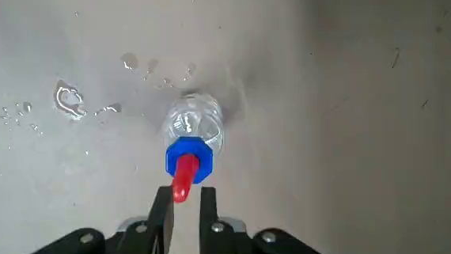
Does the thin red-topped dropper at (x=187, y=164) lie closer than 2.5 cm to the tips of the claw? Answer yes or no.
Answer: No.
